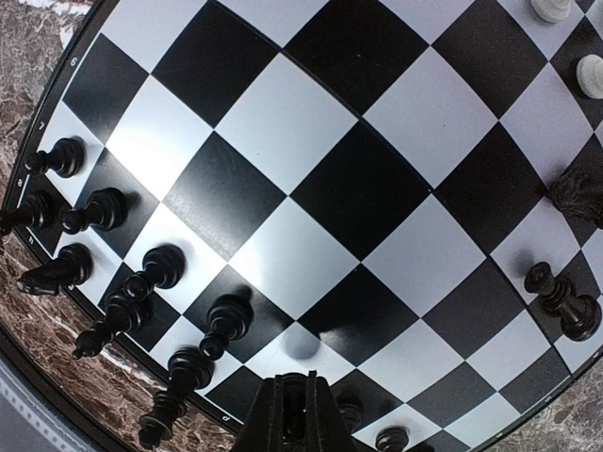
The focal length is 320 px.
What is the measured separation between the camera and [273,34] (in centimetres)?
8.6

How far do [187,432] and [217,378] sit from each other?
3.24 inches

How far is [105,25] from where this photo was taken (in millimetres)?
90

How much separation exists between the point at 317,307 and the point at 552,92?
111 millimetres

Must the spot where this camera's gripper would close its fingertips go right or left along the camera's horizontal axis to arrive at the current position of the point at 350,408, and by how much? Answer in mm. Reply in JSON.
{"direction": "right", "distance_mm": 24}

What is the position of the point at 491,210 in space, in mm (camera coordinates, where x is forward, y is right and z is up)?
(92, 65, 5)

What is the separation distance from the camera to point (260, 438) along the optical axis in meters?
0.061

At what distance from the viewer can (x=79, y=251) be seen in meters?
0.114

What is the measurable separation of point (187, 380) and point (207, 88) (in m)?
0.105

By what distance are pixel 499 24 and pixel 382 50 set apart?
4.2cm

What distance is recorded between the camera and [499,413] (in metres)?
0.116

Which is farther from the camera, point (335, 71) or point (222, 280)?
point (222, 280)

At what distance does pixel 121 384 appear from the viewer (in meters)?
0.161

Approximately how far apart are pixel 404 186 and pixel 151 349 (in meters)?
0.121

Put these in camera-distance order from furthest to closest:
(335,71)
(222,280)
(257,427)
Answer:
(222,280) > (335,71) > (257,427)

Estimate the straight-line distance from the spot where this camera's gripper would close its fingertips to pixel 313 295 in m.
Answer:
0.033

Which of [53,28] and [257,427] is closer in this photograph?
[257,427]

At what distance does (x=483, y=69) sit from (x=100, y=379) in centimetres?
24.7

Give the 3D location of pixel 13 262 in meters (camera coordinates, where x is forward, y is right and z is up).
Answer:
(0.149, -0.174, -0.022)

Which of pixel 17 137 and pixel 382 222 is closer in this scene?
pixel 382 222

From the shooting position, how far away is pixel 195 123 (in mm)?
97

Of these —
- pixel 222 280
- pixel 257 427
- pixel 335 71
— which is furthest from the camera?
pixel 222 280

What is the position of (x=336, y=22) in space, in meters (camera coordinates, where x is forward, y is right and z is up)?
(0.082, 0.013, 0.061)

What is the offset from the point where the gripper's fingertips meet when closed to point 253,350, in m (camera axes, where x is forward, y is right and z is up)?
(0.024, -0.015, 0.004)

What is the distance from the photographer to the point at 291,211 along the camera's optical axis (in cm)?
10.0

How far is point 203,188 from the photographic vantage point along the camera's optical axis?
10.2 cm

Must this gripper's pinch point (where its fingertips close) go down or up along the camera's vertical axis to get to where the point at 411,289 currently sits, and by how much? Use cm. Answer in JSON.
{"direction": "up", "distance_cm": 3.1}
